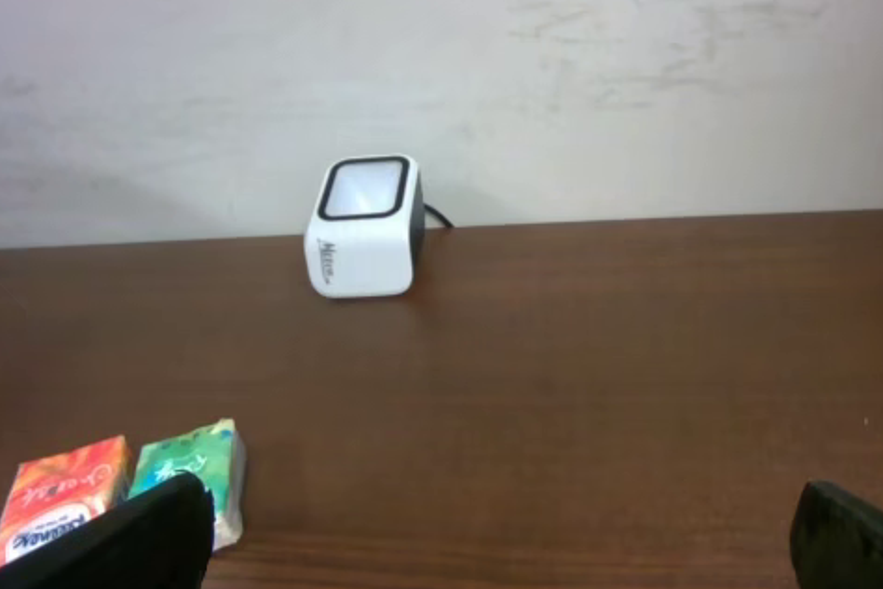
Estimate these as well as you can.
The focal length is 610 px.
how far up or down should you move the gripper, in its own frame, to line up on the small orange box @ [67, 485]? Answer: 154 millimeters down
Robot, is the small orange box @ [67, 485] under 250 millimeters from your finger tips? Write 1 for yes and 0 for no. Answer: 0
